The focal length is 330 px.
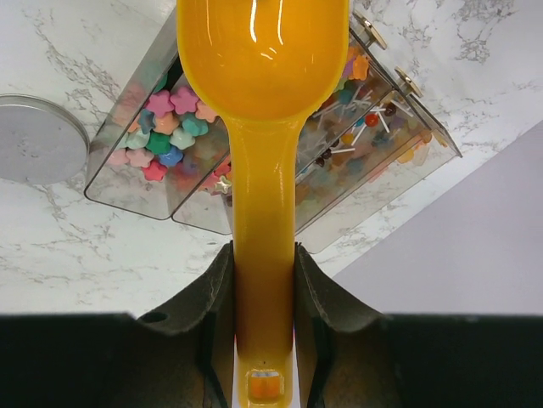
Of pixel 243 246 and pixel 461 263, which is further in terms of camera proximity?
pixel 461 263

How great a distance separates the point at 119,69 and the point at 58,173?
11.6 centimetres

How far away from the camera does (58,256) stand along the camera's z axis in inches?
15.82

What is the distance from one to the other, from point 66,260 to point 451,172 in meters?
0.58

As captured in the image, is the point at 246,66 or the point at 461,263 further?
the point at 461,263

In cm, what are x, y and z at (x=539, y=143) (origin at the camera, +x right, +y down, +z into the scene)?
(41.2, -9.5, 50.3)

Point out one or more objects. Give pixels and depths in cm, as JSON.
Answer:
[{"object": "bowl", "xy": [264, 51], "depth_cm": 11.2}, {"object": "scoop handle", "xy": [265, 256], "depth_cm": 12.2}]

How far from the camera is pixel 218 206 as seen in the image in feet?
1.39

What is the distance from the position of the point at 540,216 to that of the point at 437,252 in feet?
0.52

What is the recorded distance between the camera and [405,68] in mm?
346

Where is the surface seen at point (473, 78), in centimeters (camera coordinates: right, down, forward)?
(24.1, -14.9, 38.9)

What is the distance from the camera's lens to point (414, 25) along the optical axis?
0.31m

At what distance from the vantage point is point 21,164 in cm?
28.3

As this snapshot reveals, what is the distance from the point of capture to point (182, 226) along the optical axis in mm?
432

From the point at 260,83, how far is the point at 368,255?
2.025 ft

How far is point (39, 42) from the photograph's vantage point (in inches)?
8.98

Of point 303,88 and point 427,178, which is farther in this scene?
point 427,178

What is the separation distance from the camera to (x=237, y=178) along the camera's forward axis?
12.2 cm
